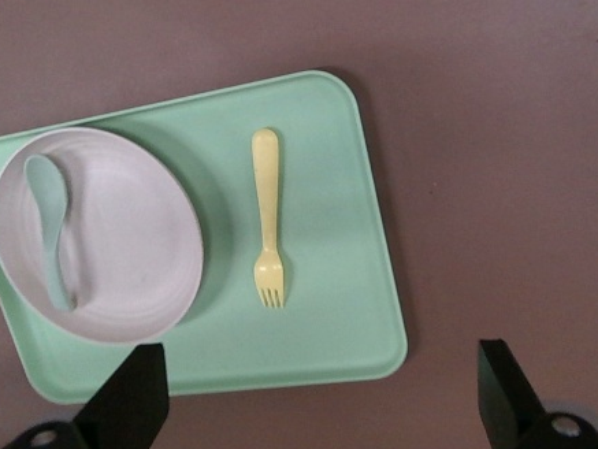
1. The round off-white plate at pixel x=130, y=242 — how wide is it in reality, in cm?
19.4
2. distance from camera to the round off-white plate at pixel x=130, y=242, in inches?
18.2
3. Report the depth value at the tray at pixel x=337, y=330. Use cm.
45.2
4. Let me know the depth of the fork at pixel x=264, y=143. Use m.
0.420
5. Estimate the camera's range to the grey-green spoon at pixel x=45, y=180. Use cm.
44.5
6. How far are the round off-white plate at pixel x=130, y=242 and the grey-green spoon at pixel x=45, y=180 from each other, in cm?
8.8
